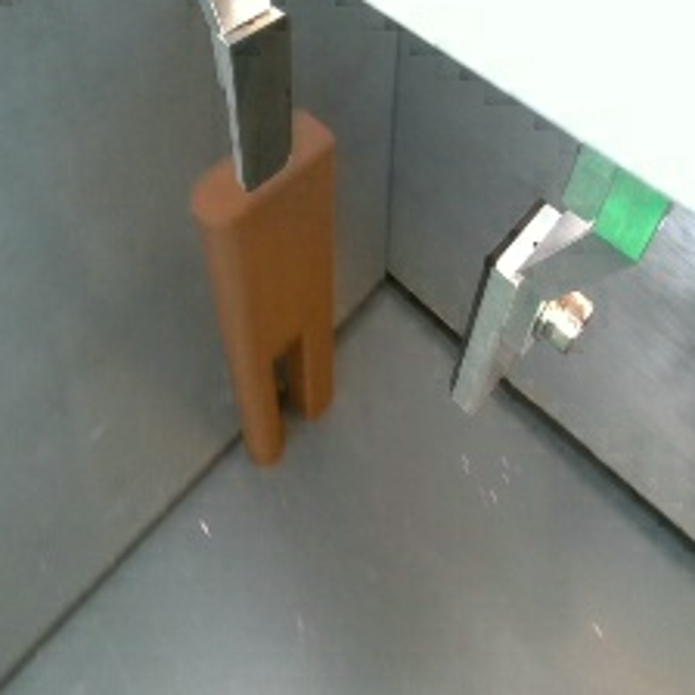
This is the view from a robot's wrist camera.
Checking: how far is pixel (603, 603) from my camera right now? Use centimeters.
26.8 centimeters.
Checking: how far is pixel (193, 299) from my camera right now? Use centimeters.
28.1 centimeters.
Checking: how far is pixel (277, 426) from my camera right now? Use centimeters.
28.2 centimeters.
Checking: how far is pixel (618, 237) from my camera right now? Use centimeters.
9.2 centimeters.
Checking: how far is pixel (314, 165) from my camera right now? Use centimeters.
20.1 centimeters.
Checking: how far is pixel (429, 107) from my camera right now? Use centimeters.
35.1 centimeters.
